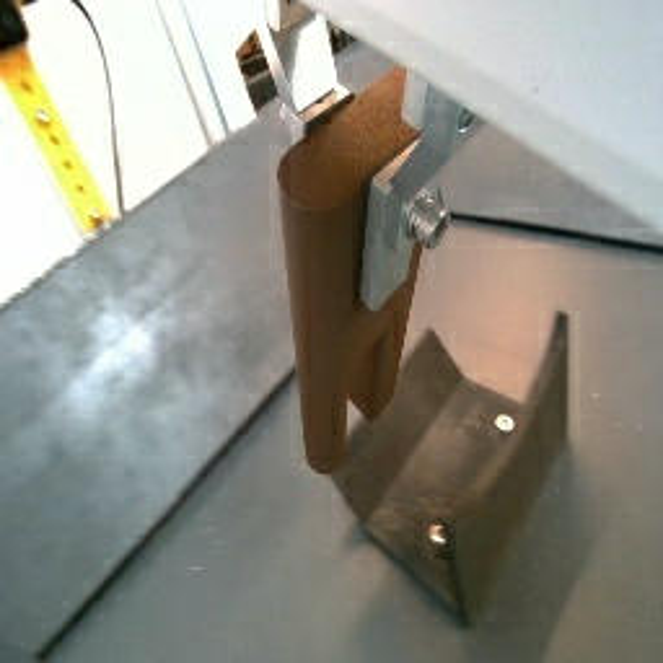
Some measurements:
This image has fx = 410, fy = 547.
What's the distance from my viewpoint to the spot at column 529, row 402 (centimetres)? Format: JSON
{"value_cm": 21.9}
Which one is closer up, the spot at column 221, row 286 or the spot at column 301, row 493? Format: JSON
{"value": "spot at column 301, row 493"}
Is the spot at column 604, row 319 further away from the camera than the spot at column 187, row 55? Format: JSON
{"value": false}
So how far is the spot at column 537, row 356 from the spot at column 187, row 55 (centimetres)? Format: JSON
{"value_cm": 46.2}
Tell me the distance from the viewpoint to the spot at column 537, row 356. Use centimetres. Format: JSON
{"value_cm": 31.3}
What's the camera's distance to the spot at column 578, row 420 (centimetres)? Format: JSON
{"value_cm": 26.8}
